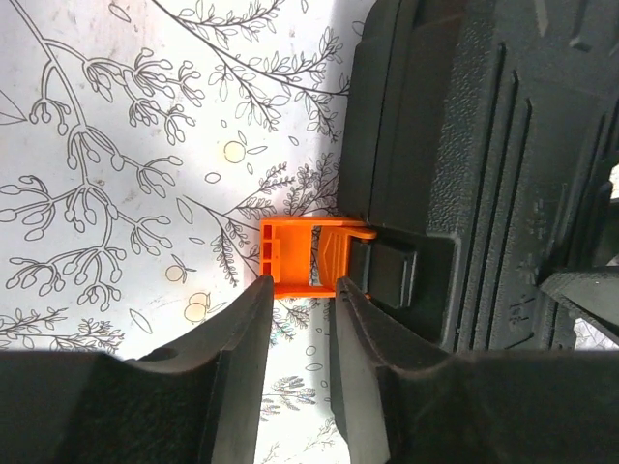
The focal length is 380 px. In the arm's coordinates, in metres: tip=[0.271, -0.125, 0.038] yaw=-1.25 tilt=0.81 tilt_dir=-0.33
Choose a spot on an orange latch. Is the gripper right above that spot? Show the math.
Orange latch: pixel (286, 234)
Going straight down, the gripper lands at: (280, 270)
Error right in the image ≈ 0.007 m
Error up in the image ≈ 0.015 m
Image right, in the arm's axes = (cos(yaw), sin(yaw)) = (cos(-1.25), sin(-1.25)) = (0.315, -0.949)
Image up, in the arm's axes = (-sin(yaw), cos(yaw)) = (0.949, 0.315)
Move = error right × image right + error up × image up = 0.007 × (0.315, -0.949) + 0.015 × (0.949, 0.315) = (0.016, -0.002) m
Goal = tip + move = (0.271, -0.125) + (0.016, -0.002) = (0.287, -0.127) m
Distance to move = √(0.016² + (-0.002)²) = 0.016 m
Lined up (within 0.02 m)? 0.016 < 0.02, so yes
